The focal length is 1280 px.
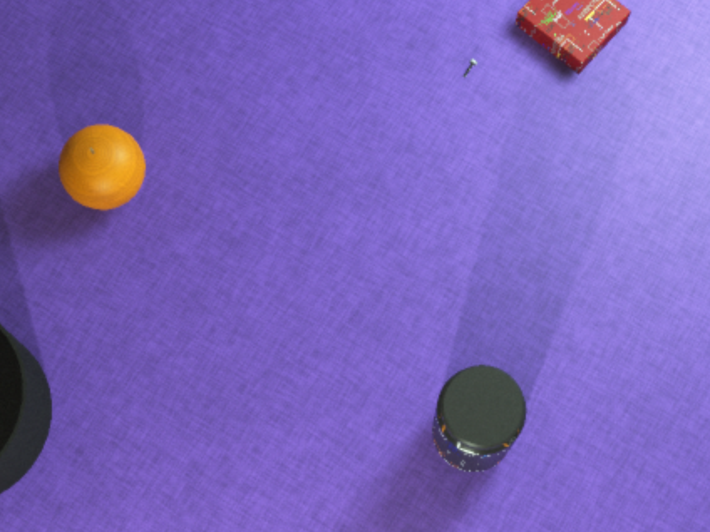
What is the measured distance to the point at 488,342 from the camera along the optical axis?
3.864 ft

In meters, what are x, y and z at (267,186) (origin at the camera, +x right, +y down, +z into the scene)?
(-0.084, -0.076, 1.226)

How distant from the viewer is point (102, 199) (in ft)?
3.850

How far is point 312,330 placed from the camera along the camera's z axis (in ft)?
3.889

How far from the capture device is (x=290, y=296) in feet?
3.920

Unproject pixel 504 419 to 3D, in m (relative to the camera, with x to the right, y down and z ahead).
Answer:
(0.119, 0.122, 1.020)

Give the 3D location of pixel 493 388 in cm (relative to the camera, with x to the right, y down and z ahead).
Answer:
(11.1, 9.9, 102.7)

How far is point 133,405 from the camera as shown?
46.07 inches

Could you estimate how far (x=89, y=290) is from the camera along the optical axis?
1202 mm

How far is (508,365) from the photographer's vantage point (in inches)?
46.11

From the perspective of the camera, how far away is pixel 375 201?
121.8 centimetres

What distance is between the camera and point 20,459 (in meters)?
1.116
